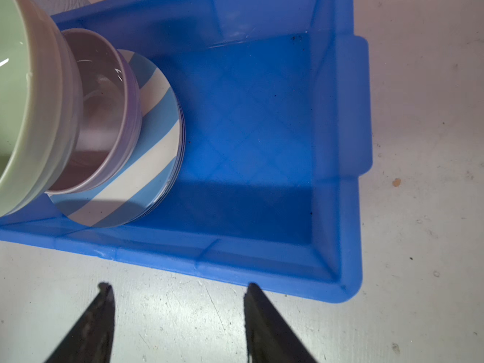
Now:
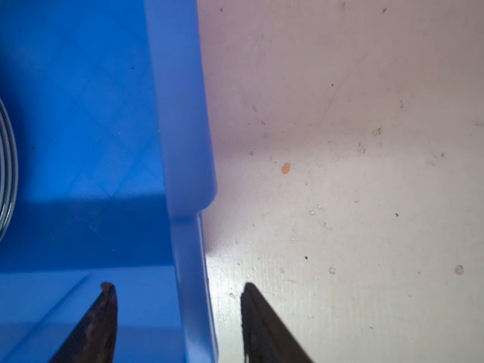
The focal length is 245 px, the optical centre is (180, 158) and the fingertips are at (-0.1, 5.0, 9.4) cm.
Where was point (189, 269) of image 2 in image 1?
[349, 211]
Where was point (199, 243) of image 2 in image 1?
[357, 198]
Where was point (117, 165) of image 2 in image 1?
[252, 161]
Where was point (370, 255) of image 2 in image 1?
[476, 266]
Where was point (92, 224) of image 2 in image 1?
[227, 202]
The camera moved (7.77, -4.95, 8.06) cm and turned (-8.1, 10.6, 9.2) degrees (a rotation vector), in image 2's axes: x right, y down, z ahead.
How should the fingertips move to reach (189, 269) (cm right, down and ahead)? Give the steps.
Match in image 1: (349, 211)
Lens distortion: small
With the camera's turn undone = (349, 211) rotated by (8.1, -10.6, -9.2) degrees = (290, 151)
Shift in y = 151 - 269 = -118 px
Pixels from centre = 151 - 158 = -7 px
Depth = (focal length × move down - pixels from centre × move ahead) / shift = (245 × (-4.95) - (-7) × 8.06) / (-118) = (-1212.75 - (-56.42)) / (-118) = -1156.33 / (-118) = 9.8 cm
Right of the camera ≈ 0.4 cm
Down from the camera ≈ 4.2 cm
Offset = (right, down, depth) - fingertips = (0.4, 4.2, 9.8) - (-0.1, 5.0, 9.4) = (0.5, -0.8, 0.4) cm
Between the fingers? maybe
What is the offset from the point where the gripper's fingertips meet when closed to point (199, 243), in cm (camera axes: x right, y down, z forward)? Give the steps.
Match in image 1: (357, 198)
Lens distortion: small
With the camera's turn undone = (357, 198) rotated by (8.1, -10.6, -9.2) degrees = (296, 139)
Shift in y = 139 - 243 = -104 px
Pixels from centre = 139 - 158 = -19 px
Depth = (focal length × move down - pixels from centre × move ahead) / shift = (245 × (-4.95) - (-19) × 8.06) / (-104) = (-1212.75 - (-153.14)) / (-104) = -1059.61 / (-104) = 10.2 cm
Right of the camera ≈ 0.8 cm
Down from the camera ≈ 3.3 cm
Offset = (right, down, depth) - fingertips = (0.8, 3.3, 10.2) - (-0.1, 5.0, 9.4) = (0.9, -1.7, 0.8) cm
Between the fingers? maybe
